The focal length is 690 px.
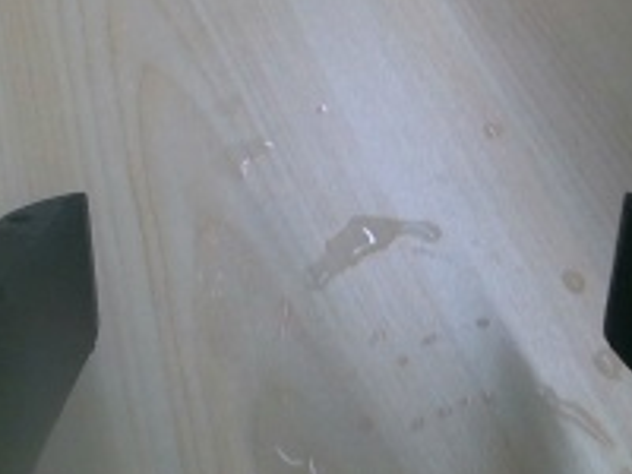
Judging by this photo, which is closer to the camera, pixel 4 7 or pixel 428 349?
pixel 428 349

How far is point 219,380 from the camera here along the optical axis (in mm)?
132

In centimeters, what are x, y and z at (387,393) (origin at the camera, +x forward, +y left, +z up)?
(13.0, -1.3, -2.9)

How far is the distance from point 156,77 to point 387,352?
0.083m

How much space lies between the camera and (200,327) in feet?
0.444

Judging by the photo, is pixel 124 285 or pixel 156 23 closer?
pixel 124 285

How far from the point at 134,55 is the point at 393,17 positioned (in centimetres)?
6.3

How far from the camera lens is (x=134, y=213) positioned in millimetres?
145

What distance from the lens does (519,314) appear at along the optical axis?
0.443ft

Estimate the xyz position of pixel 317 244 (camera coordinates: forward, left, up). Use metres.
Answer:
(0.141, 0.000, -0.001)

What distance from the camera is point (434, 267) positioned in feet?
0.456

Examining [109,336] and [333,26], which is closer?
[109,336]

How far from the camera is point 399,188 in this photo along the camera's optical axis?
14.6 centimetres

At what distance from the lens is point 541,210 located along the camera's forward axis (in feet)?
0.470

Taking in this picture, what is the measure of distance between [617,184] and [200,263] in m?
0.088

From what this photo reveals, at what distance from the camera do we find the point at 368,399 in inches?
5.10

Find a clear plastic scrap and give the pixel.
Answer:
[364,241]

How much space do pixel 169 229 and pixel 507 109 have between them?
0.079 meters
